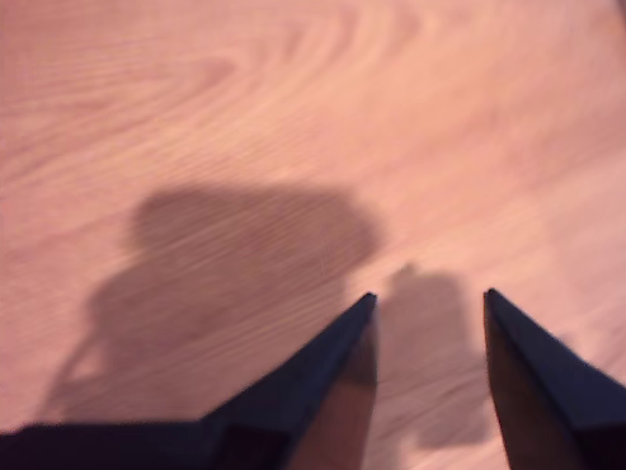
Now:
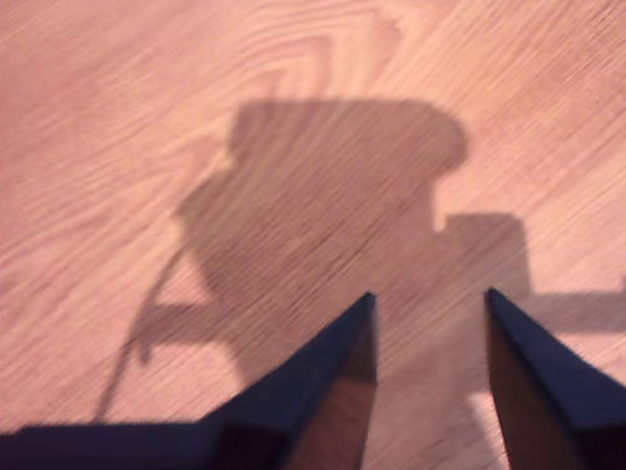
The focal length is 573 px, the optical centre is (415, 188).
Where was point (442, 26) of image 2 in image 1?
[456, 42]
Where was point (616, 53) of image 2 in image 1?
[593, 99]
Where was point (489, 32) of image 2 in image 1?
[494, 56]
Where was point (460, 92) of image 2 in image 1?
[461, 96]
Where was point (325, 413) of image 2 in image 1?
on the gripper
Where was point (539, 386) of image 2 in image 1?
on the gripper
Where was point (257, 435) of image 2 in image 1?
on the gripper
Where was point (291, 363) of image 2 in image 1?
on the gripper
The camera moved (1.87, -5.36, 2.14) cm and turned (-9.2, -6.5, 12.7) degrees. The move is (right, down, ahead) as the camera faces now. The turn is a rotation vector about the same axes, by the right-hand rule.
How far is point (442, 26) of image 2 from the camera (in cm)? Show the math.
Same point in image 1: (456, 42)
Lens distortion: small
With the camera's turn undone = (456, 42) rotated by (9.2, 6.5, -12.7) degrees = (480, -76)
Shift in y = -76 − 26 = -102 px
Pixels from centre = -76 − 188 = -264 px
Depth = (focal length × move down − pixels from centre × move ahead) ÷ shift = (573 × (-5.36) − (-264) × 2.14) ÷ (-102) = (-3071.28 − (-564.96)) ÷ (-102) = -2506.32 ÷ (-102) = 24.6 cm
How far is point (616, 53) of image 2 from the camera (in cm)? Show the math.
Same point in image 1: (593, 99)
Lens distortion: small
With the camera's turn undone = (593, 99) rotated by (9.2, 6.5, -12.7) degrees = (640, -53)
Shift in y = -53 − 53 = -106 px
Pixels from centre = -53 − 188 = -241 px
Depth = (focal length × move down − pixels from centre × move ahead) ÷ shift = (573 × (-5.36) − (-241) × 2.14) ÷ (-106) = (-3071.28 − (-515.74)) ÷ (-106) = -2555.54 ÷ (-106) = 24.1 cm
